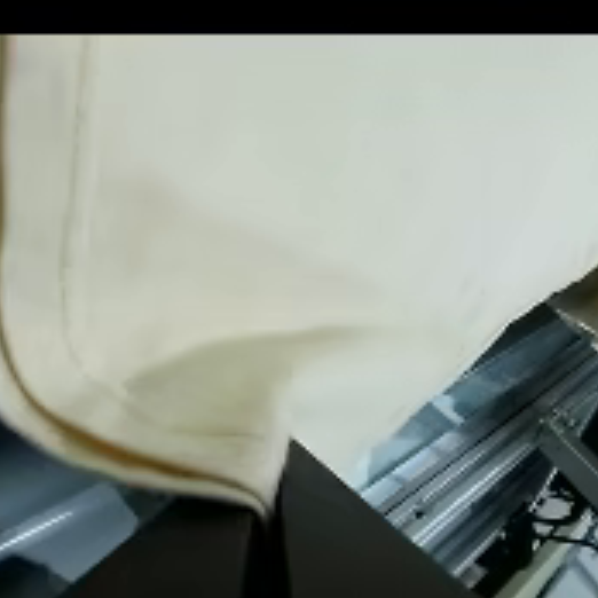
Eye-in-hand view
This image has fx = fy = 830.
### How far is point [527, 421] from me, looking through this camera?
Around 0.532 metres

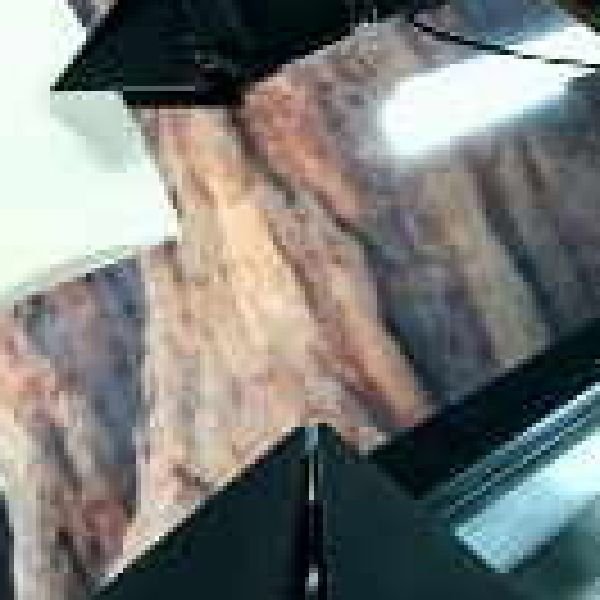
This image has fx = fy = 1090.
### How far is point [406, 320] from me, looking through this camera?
Around 0.711 metres

